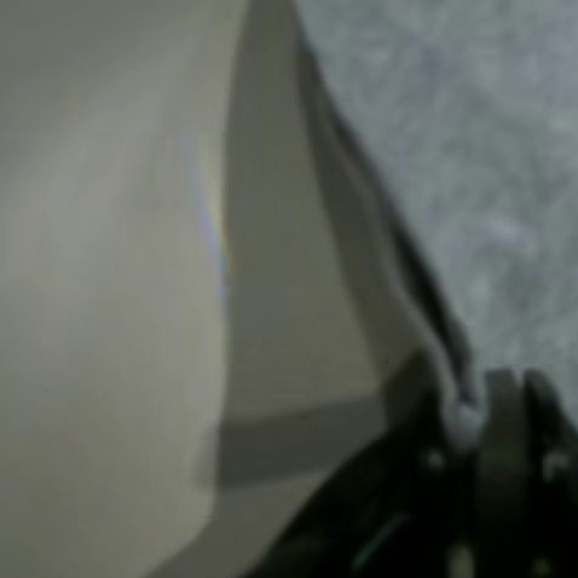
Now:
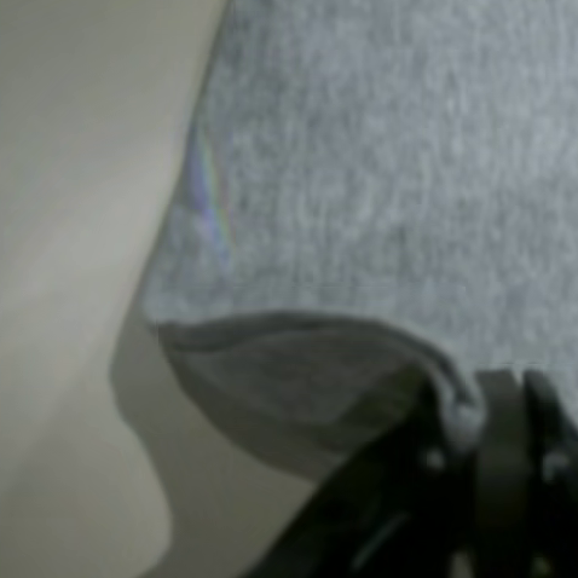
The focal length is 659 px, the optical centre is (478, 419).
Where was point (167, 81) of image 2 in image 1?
out of view
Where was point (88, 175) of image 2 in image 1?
out of view
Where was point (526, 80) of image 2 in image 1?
out of view
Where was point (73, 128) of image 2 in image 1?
out of view
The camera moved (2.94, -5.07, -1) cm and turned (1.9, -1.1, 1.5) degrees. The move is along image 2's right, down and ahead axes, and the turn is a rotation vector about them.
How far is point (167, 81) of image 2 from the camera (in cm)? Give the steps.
In image 1: out of view, so can't triangulate
Depth by eye ≈ 16.2 cm
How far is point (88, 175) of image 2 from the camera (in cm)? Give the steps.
In image 1: out of view, so can't triangulate
Depth by eye ≈ 15.3 cm
